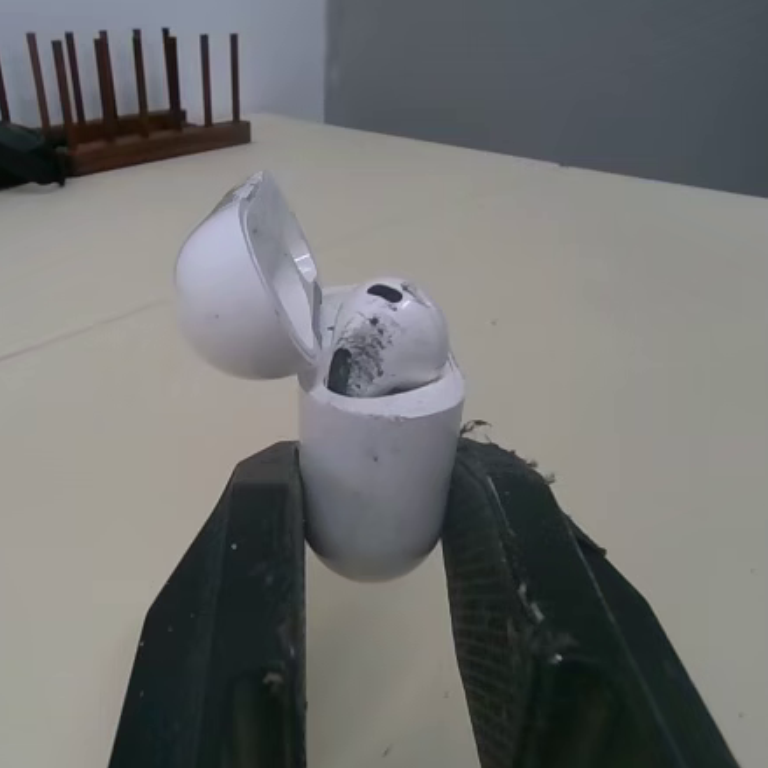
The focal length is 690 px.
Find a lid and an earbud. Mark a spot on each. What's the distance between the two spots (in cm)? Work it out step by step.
Lid: pixel (249, 289), depth ≈ 7.2 cm
Earbud: pixel (389, 350), depth ≈ 7.7 cm
Gap across the image ≈ 1.6 cm
Depth gap = 7.7 - 7.2 = 0.5 cm
Total distance = sqrt(gap across the image^2 + depth gap^2) = sqrt(1.6^2 + 0.5^2) = 1.7 cm
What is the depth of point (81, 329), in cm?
30.6
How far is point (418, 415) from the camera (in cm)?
7.5
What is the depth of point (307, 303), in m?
0.079
